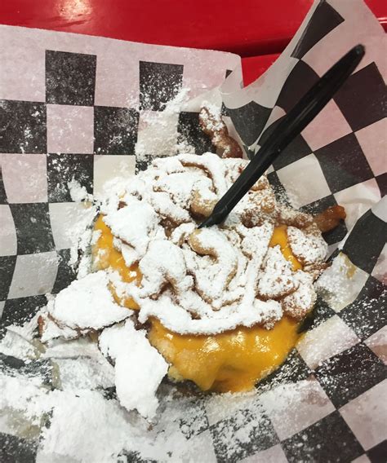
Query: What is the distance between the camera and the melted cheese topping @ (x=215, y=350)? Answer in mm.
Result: 334mm.
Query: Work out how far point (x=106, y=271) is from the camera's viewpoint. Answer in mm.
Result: 364mm.
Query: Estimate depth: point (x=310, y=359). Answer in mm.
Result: 335mm.
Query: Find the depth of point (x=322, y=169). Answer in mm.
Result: 387mm.
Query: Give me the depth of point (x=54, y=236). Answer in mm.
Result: 394mm.
